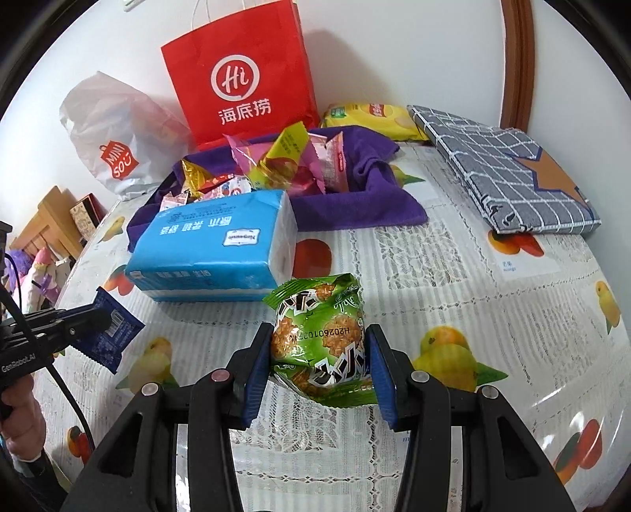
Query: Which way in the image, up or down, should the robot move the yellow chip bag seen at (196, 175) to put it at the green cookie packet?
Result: Down
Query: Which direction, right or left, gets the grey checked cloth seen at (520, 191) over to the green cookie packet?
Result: Left
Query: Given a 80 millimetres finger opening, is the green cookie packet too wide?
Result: Nope
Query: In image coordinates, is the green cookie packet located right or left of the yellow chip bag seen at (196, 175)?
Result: Right
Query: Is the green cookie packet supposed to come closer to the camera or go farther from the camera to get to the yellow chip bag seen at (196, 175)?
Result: Farther
